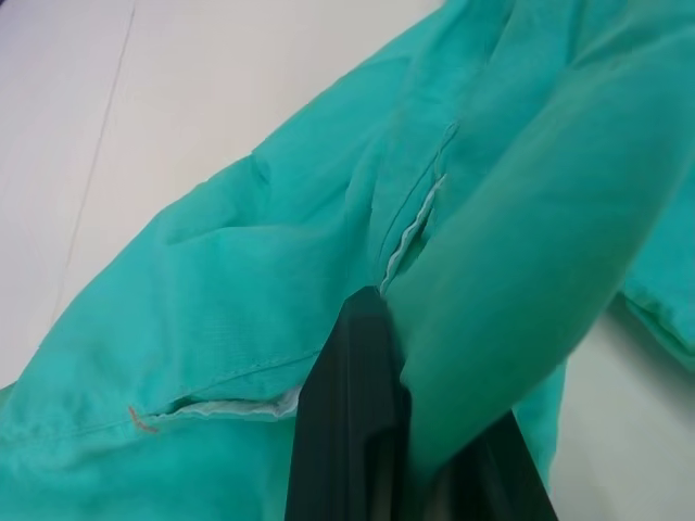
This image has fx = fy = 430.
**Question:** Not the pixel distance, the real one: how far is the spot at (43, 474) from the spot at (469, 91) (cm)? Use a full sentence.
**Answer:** The 3D distance between the spot at (43, 474) and the spot at (469, 91) comes to 16.1 centimetres.

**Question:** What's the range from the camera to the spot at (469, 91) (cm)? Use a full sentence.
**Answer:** The spot at (469, 91) has a depth from the camera of 10.9 centimetres.

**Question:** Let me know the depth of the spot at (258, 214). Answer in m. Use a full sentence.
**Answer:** Looking through the camera, the spot at (258, 214) is about 0.134 metres away.

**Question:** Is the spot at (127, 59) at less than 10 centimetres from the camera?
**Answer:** No.

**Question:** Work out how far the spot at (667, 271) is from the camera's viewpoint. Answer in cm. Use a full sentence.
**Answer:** From the lens, the spot at (667, 271) is about 10.1 centimetres away.

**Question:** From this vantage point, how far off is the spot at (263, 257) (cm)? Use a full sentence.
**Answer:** The spot at (263, 257) has a depth from the camera of 11.3 centimetres.

